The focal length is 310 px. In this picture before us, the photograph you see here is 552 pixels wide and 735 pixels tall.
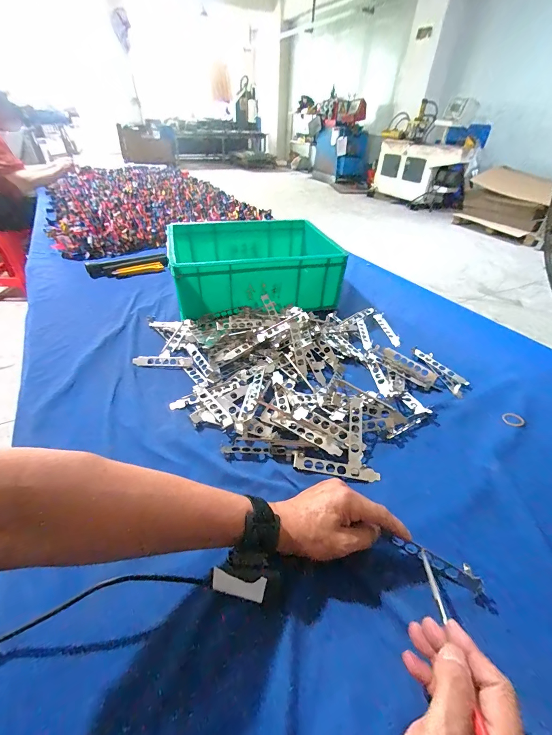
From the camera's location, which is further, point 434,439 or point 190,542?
point 434,439

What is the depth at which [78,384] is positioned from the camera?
0.559 meters

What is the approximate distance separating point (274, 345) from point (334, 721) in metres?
0.517

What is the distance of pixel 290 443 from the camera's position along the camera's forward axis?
0.460 m

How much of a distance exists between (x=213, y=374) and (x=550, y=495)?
0.541 metres

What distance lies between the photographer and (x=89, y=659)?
0.924 feet

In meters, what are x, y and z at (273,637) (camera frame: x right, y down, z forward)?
(-0.002, 0.256, 0.294)

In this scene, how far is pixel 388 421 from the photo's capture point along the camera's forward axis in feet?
1.610

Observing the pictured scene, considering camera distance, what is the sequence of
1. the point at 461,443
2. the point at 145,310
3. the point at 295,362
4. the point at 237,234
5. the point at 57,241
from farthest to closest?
1. the point at 57,241
2. the point at 237,234
3. the point at 145,310
4. the point at 295,362
5. the point at 461,443

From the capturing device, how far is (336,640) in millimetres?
294

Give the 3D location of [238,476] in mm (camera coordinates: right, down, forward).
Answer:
(-52, 150, 426)

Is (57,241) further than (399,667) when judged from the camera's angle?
Yes

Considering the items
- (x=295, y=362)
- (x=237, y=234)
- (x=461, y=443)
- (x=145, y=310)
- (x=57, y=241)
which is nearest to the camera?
(x=461, y=443)

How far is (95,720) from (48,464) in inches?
8.82

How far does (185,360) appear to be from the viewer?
612 mm

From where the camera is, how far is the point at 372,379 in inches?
23.96

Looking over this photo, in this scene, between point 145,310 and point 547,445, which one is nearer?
point 547,445

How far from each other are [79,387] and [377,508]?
52.3 centimetres

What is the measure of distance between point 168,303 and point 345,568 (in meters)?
0.719

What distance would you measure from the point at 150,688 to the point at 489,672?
27.3cm

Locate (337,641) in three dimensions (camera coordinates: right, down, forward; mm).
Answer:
(58, 260, 293)

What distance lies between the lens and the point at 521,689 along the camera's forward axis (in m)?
0.277

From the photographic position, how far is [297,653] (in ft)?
0.938
